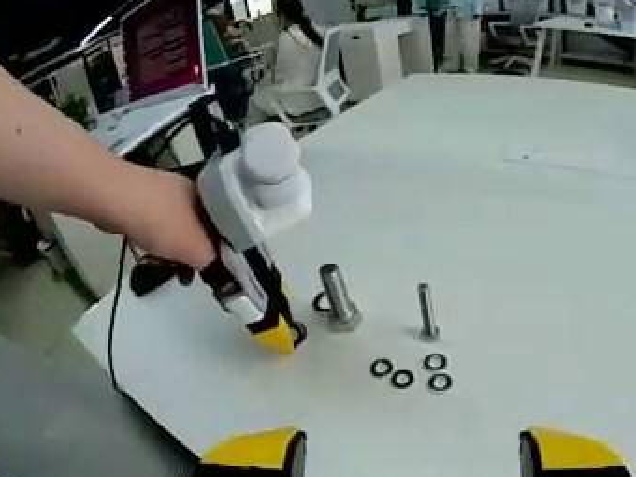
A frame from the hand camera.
| deeper object, pixel column 588, row 337 vs pixel column 219, row 410 | Pixel column 219, row 410 |
| deeper object, pixel column 519, row 30 vs pixel column 139, row 191 | Pixel column 519, row 30 |
| deeper object, pixel column 431, row 62 vs pixel column 408, row 163 | Pixel column 431, row 62 |
| sensor-to-pixel column 556, row 66 distance | 3.468 meters |
| pixel column 408, row 163 → pixel column 588, row 337 length | 0.429 meters |
| distance between pixel column 431, row 62 and pixel column 139, row 191 | 4.299 meters |
| distance from pixel column 519, row 30 to pixel column 556, row 66 | 0.819 meters |
